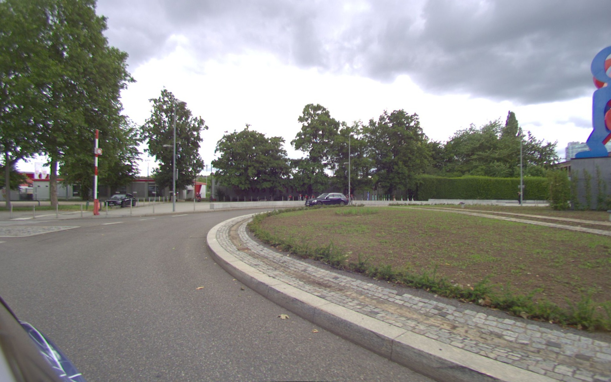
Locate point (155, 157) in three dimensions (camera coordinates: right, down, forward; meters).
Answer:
(-24.04, -5.22, 52.56)

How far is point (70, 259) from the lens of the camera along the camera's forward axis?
25.5ft

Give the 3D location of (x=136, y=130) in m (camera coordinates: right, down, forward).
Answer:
(-26.30, -9.23, 50.80)

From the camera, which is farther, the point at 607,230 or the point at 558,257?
the point at 607,230

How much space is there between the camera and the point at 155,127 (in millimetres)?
47238

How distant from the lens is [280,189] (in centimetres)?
4757

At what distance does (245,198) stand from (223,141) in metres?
9.04

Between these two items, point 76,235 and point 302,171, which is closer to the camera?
point 76,235

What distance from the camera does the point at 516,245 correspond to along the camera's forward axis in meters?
6.45

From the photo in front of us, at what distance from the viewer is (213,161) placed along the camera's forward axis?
4954cm

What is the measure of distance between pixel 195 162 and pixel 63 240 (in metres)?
38.6

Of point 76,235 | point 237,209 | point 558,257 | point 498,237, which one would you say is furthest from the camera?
point 237,209

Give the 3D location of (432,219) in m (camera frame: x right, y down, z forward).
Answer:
(4.63, 0.99, 11.16)

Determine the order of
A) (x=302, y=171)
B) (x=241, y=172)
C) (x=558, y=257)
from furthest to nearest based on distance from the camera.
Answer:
(x=302, y=171), (x=241, y=172), (x=558, y=257)

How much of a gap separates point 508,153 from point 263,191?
1692 inches

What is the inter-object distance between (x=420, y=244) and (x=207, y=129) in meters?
48.3

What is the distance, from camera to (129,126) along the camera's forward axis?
4802 cm

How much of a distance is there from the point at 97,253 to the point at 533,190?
59.6 m

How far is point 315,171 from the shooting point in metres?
48.1

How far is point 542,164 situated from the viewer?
178 ft

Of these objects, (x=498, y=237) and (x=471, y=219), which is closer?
(x=498, y=237)

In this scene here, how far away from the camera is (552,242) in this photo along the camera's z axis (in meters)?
6.59

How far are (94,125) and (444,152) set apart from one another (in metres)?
59.1
